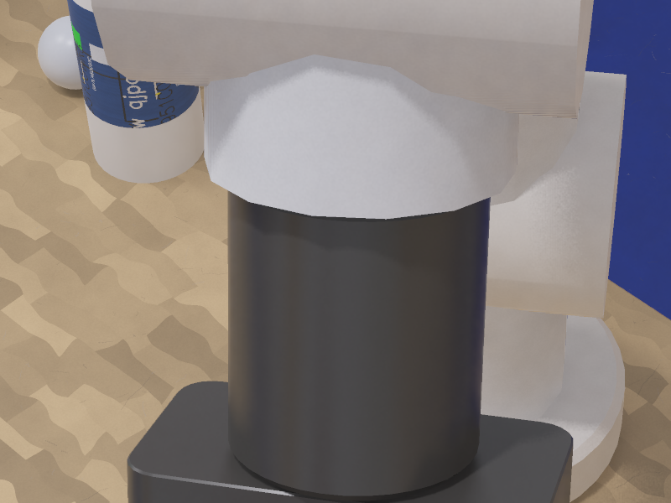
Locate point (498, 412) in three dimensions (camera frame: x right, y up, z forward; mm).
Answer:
(72, -71, 944)

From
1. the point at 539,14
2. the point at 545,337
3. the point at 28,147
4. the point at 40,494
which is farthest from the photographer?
the point at 28,147

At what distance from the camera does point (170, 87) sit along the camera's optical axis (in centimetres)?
107.7

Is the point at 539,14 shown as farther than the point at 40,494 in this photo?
No

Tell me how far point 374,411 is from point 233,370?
4.2cm

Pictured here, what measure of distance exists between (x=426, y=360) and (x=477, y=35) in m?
0.092

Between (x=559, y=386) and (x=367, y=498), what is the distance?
0.438 metres

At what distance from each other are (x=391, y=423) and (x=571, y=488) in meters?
0.445

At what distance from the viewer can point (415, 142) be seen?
497 millimetres

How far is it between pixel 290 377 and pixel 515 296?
351 millimetres

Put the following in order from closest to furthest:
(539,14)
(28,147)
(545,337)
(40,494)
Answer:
(539,14), (545,337), (40,494), (28,147)

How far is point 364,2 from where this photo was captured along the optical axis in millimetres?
473

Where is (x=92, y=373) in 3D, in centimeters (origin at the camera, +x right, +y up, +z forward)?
(-11.7, -5.9, 103.3)

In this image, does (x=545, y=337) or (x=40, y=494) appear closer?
(x=545, y=337)

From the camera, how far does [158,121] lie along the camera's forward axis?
1.089m

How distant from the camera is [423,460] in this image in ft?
1.759

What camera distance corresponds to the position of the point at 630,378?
1018mm

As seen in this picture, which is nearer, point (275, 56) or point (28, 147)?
point (275, 56)

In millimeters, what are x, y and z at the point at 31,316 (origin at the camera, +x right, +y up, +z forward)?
(-150, -32, 1059)

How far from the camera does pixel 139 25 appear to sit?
0.489 m

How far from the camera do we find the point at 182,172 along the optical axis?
112.2 cm

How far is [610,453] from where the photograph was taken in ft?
3.200
